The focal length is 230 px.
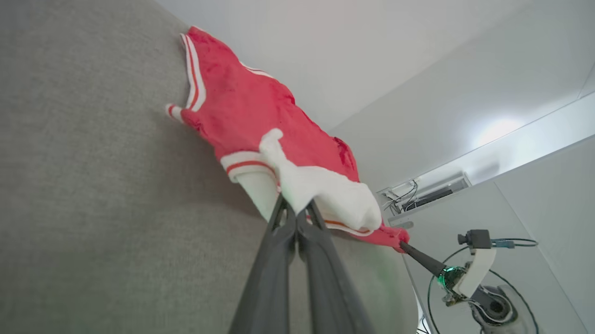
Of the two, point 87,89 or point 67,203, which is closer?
point 67,203

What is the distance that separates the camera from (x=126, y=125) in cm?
17.4

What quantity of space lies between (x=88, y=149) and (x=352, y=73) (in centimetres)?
60.9

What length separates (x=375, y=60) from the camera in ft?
2.023

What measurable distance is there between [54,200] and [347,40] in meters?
0.587

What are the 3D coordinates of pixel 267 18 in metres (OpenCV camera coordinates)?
(-0.059, -0.288, 0.474)

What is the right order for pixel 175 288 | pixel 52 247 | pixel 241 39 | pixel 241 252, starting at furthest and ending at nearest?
pixel 241 39, pixel 241 252, pixel 175 288, pixel 52 247

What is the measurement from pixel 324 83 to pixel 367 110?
0.204 m

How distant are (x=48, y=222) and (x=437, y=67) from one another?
32.88 inches

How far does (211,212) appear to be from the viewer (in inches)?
7.55

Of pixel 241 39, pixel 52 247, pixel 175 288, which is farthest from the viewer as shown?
pixel 241 39

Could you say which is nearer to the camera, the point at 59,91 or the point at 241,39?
the point at 59,91

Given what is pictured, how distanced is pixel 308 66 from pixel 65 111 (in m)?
0.517

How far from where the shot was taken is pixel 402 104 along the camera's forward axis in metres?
0.772

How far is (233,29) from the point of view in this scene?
47.5cm

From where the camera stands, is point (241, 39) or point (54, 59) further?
point (241, 39)

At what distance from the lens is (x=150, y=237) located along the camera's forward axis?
0.491 ft

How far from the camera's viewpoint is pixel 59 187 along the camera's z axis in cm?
12.7

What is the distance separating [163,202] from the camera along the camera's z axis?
167mm

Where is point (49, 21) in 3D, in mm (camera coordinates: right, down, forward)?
(-197, -108, 170)

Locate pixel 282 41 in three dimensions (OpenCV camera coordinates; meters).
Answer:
(-0.032, -0.264, 0.519)

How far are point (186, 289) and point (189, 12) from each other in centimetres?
47.5

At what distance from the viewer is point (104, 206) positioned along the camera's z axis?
139 mm
